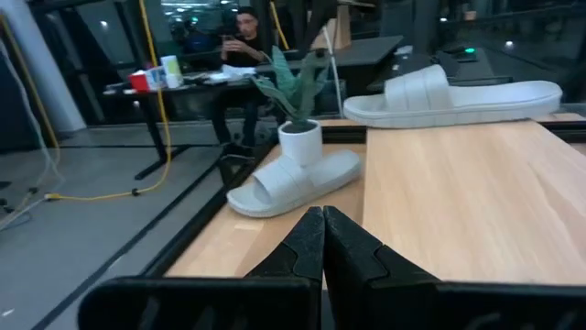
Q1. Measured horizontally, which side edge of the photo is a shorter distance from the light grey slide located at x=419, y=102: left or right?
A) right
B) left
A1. A

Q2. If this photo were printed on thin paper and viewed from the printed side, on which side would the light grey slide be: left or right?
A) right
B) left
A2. A

